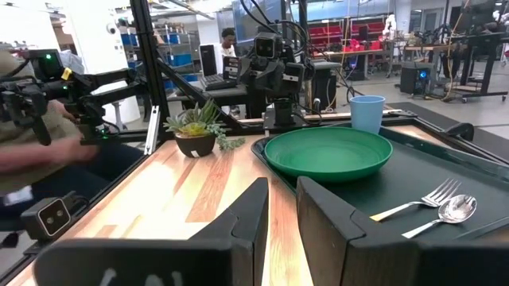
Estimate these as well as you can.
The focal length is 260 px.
If you want to line up with the spoon, is it a left or a right move? Answer in JSON.
=> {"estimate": "right"}
Which way is the fork from the fingertips, left or right, and how far in cm? Answer in JSON. Positive means right.
=> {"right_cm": 26.9}
Would you say the end effector should go up or down, in its camera view, to point directly at the fork? Answer in JSON.
=> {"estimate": "down"}
Along the approach direction, how far is the spoon past the fingertips in cm? Answer in JSON.
=> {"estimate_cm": 21.9}
How much more forward travel do the fingers need to be level with the fork in cm? Answer in JSON.
=> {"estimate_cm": 25.0}
